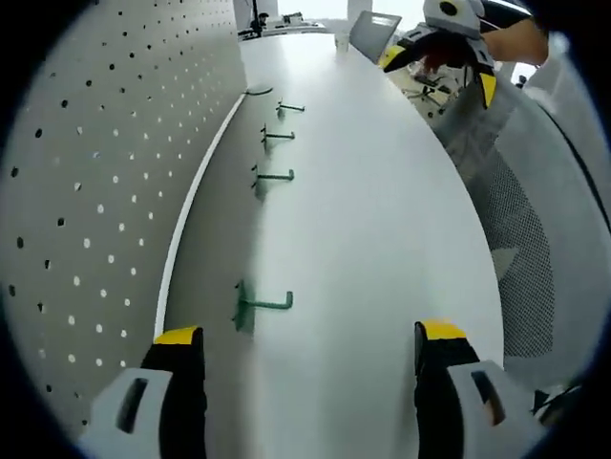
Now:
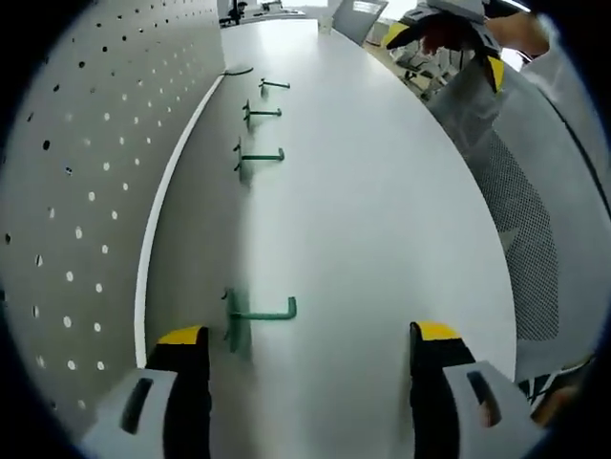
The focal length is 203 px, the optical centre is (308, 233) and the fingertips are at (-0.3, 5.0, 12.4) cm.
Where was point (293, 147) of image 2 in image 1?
[305, 166]
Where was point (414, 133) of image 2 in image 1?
[415, 153]
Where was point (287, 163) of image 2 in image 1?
[297, 183]
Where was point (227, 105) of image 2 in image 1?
[247, 126]
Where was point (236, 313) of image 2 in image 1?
[245, 300]
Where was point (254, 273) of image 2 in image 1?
[262, 269]
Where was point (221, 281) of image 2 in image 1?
[234, 274]
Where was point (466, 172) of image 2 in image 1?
[463, 190]
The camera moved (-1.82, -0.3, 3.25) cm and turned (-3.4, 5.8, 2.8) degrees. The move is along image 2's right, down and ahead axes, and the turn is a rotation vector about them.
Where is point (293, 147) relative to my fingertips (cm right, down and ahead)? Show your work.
Match in image 1: (305, 166)
Lens distortion: too large to triangulate
Depth by eye ≈ 18.4 cm
Right of the camera ≈ -1.4 cm
Down from the camera ≈ -8.3 cm
Offset = (right, down, depth) − fingertips = (-1.4, -8.3, 18.4) − (-0.3, 5.0, 12.4) = (-1.1, -13.3, 6.0) cm
Between the fingers? no
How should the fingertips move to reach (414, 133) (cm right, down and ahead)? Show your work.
Match in image 1: (415, 153)
Lens distortion: too large to triangulate
Depth by eye ≈ 20.9 cm
Right of the camera ≈ 13.6 cm
Down from the camera ≈ -12.8 cm
Offset = (right, down, depth) − fingertips = (13.6, -12.8, 20.9) − (-0.3, 5.0, 12.4) = (13.9, -17.8, 8.5) cm
Between the fingers? no
